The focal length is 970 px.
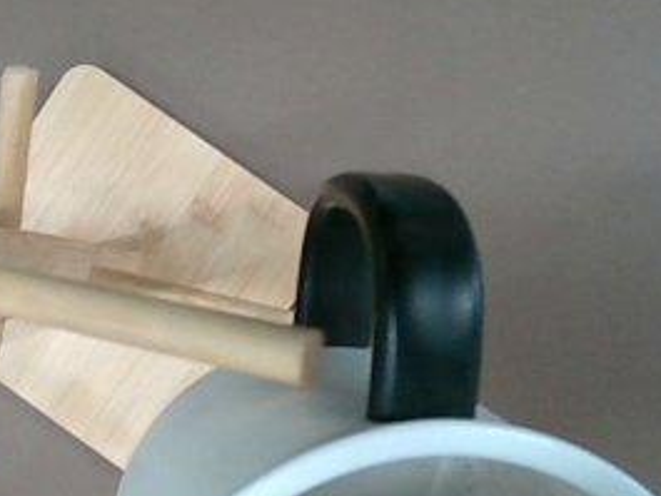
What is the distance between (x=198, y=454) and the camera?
6.29 inches

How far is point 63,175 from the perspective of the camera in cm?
48.0

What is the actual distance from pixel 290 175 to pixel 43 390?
167 millimetres

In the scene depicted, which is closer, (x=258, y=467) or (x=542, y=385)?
(x=258, y=467)

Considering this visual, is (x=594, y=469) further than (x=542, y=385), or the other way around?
(x=542, y=385)

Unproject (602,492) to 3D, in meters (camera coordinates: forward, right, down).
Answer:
(0.144, 0.039, 0.036)

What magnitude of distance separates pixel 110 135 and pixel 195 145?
0.043 metres

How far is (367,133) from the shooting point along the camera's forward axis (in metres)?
0.501

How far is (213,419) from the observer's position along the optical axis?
17.3cm

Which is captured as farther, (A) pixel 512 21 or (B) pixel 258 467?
(A) pixel 512 21

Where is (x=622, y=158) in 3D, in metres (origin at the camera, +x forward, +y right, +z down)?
(0.507, 0.141, -0.043)

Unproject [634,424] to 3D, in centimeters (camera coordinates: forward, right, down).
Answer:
(50.4, 15.0, 8.9)

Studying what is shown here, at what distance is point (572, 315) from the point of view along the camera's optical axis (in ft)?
1.652

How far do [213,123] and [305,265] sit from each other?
31.5 centimetres

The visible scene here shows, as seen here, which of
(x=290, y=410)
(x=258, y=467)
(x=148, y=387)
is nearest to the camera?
(x=258, y=467)

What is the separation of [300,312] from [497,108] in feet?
1.070

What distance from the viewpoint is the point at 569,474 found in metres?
0.142

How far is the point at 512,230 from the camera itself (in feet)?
1.651

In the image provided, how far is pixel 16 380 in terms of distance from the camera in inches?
18.79

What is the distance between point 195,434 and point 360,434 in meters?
0.048

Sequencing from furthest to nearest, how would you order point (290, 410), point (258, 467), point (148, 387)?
point (148, 387)
point (290, 410)
point (258, 467)

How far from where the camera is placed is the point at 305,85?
1.638 ft
